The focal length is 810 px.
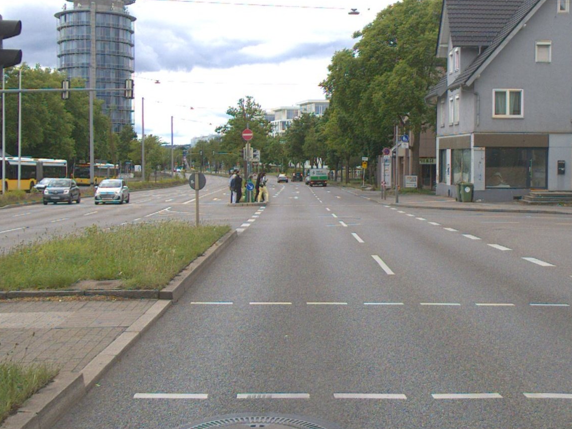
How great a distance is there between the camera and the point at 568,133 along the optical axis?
43142 mm

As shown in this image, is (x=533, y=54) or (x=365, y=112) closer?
(x=533, y=54)

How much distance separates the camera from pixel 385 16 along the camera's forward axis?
62.3 metres

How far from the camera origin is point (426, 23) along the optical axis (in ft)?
196

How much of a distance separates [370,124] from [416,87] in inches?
174

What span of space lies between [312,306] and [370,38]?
5352cm

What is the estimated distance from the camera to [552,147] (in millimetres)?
43281

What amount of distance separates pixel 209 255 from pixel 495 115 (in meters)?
32.3

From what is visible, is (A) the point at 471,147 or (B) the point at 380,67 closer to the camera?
(A) the point at 471,147

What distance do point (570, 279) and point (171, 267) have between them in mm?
6125

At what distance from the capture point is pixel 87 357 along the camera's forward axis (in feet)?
22.2

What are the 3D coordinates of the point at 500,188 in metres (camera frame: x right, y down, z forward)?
(11.60, -1.34, 43.48)

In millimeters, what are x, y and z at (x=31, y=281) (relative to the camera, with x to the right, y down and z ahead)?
(-3137, 786, 10250)

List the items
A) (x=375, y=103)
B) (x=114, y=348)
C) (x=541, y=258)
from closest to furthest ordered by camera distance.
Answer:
(x=114, y=348) < (x=541, y=258) < (x=375, y=103)

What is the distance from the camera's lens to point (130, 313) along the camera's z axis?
8.94 m

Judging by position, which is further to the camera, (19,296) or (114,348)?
(19,296)

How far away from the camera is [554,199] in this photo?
41861mm

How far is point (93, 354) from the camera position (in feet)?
22.5

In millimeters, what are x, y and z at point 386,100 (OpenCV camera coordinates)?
(7210, -7816, 58062)

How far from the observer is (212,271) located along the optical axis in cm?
1303

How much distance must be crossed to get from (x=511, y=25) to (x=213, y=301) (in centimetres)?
3806

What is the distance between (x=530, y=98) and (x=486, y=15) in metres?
6.60

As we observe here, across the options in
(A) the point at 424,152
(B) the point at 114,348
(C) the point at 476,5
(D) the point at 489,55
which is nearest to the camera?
(B) the point at 114,348
